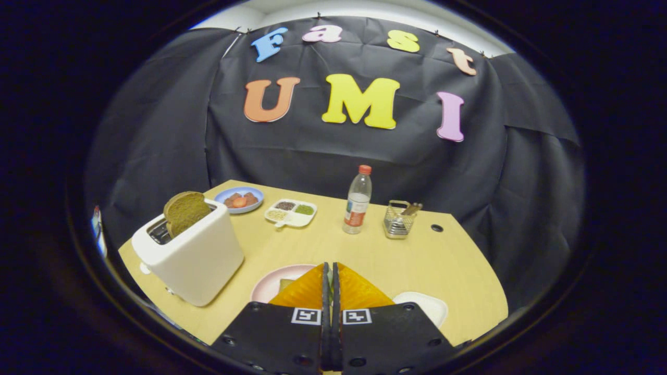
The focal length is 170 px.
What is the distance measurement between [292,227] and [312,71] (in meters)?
0.85

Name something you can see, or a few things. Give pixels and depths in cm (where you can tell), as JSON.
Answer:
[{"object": "desk", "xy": [365, 255], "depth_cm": 40.8}, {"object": "bottle", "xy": [357, 201], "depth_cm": 46.2}, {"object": "toaster", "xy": [190, 250]}, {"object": "black cloth wall", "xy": [323, 151], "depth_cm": 79.2}]

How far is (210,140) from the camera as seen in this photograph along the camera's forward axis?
75.0 cm

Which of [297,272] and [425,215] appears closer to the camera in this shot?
[297,272]

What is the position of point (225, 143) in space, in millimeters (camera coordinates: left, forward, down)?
(666, 785, -322)

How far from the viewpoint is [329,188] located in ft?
2.80

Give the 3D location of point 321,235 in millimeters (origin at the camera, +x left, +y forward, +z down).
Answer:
(49, 477, 149)

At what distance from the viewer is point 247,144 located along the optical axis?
78.5 centimetres

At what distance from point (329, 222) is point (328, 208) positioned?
0.355 feet

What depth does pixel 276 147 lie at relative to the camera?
79.4cm

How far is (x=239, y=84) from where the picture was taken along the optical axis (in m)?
0.64

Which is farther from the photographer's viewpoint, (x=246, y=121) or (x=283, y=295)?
(x=246, y=121)

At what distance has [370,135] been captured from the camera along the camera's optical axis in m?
0.75

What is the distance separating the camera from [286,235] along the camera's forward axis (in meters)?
0.45

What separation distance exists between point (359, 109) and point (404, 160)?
36.0 cm

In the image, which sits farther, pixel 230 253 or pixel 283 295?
pixel 230 253

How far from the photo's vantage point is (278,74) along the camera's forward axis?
2.111ft

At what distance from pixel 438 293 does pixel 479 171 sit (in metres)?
0.80
